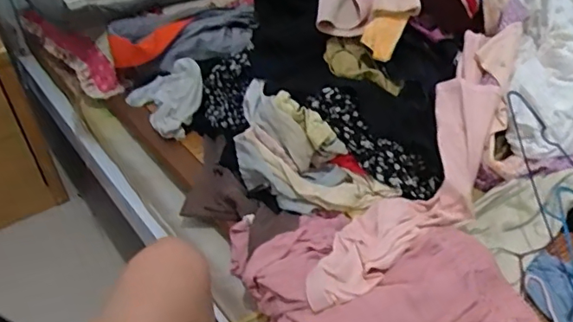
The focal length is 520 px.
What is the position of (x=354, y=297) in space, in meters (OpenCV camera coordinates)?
(0.085, 0.171, 0.650)

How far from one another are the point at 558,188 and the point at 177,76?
2.263 ft

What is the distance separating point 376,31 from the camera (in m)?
0.843

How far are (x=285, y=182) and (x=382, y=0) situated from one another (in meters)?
0.345

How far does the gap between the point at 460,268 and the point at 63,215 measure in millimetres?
1156

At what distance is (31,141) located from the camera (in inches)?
53.05

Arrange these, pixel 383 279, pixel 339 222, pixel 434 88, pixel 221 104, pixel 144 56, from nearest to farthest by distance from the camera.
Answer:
pixel 383 279 < pixel 339 222 < pixel 434 88 < pixel 221 104 < pixel 144 56

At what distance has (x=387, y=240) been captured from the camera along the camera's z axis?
70.1 centimetres

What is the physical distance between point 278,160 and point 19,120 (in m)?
0.813

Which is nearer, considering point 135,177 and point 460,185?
point 460,185

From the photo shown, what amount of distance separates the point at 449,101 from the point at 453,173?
0.123m

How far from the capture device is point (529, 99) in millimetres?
814

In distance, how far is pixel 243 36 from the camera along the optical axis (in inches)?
45.09

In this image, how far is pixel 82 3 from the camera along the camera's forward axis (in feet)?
3.424

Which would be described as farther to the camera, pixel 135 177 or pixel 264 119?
pixel 135 177

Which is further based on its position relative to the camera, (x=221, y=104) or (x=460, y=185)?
(x=221, y=104)

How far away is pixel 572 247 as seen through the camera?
770 millimetres

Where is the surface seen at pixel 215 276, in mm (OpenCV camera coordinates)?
(-107, 176, 787)

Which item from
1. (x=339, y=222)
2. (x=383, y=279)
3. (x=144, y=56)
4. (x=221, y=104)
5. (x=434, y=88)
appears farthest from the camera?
(x=144, y=56)

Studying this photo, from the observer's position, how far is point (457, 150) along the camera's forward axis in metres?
0.786

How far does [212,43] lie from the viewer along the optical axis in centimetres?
111.6

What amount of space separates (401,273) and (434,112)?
0.275 meters

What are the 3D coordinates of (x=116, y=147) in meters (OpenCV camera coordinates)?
(-0.364, -0.029, 1.105)
